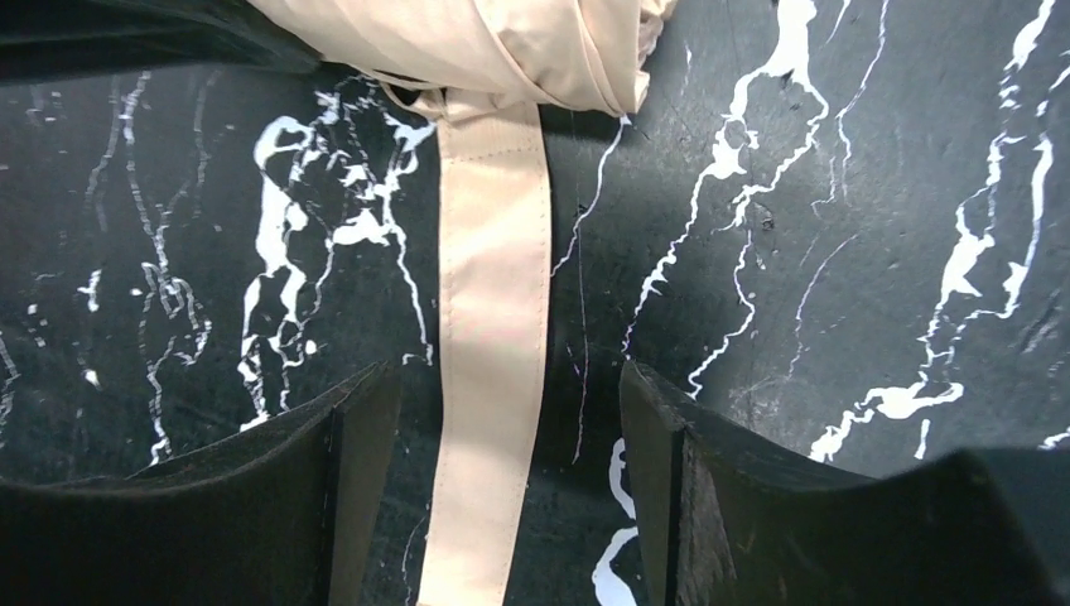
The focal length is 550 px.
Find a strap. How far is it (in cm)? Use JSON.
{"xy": [496, 179], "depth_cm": 16.0}
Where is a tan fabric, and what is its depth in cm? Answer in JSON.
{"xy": [514, 53], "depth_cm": 10.7}
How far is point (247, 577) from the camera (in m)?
0.070
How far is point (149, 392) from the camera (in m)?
0.203
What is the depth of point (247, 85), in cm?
17.2
